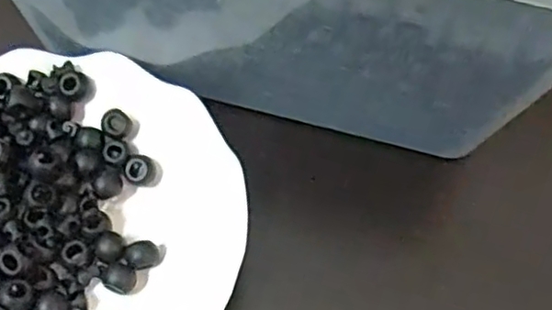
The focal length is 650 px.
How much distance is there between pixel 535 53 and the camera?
264 mm

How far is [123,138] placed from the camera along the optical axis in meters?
0.328

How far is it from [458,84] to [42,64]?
0.203 m

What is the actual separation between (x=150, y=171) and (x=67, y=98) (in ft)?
0.190

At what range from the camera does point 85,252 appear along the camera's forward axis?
297 mm

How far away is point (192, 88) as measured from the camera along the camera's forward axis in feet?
1.119

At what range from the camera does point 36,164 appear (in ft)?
0.976

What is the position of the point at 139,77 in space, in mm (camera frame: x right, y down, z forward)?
(-72, -40, 340)

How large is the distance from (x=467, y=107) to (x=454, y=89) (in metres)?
0.014

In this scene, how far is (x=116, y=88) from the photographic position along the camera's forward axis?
1.110 feet

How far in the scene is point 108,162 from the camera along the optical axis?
0.322m

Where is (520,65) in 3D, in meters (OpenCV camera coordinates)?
(0.096, -0.034, 0.272)

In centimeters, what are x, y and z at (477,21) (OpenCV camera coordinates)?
(7.5, -5.0, 26.0)

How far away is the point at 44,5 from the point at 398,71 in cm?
17.5

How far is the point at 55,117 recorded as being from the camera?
12.76 inches

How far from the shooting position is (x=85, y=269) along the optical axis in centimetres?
29.6
